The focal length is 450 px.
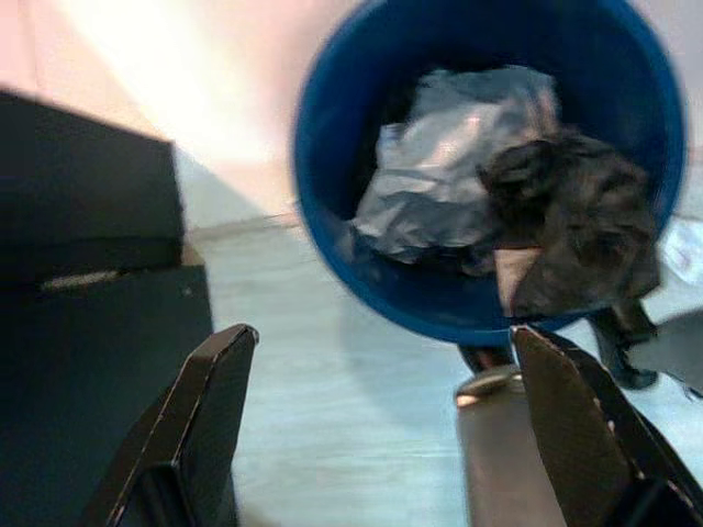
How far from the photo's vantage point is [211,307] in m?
0.721

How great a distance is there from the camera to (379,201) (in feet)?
1.614

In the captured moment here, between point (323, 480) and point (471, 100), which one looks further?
point (323, 480)

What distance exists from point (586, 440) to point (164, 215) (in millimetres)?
685

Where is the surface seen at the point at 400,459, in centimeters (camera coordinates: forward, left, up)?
(67.5, -6.8, -29.7)

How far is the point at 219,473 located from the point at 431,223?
0.450m

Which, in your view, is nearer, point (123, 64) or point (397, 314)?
point (397, 314)

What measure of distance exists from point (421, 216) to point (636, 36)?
246 millimetres

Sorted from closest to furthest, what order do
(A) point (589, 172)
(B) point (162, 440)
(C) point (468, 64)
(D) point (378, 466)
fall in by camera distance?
(B) point (162, 440)
(A) point (589, 172)
(C) point (468, 64)
(D) point (378, 466)

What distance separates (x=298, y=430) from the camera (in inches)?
27.77

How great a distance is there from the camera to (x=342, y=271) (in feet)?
1.315

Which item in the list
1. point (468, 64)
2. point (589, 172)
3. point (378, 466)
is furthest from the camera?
point (378, 466)

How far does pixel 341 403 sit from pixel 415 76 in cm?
47.1

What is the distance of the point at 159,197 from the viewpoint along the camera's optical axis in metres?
0.665

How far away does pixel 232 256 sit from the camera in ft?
2.345

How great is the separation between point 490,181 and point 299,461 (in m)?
0.524

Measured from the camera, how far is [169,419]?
7.2cm

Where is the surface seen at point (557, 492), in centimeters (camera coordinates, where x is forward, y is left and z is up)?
(9.3, -4.2, -4.8)

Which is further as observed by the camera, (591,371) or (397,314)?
(397,314)

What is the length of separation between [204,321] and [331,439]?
10.62 inches

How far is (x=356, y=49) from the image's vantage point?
15.53 inches

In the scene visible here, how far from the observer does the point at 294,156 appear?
396mm

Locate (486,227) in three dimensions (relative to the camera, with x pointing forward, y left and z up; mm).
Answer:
(513, -150, 40)
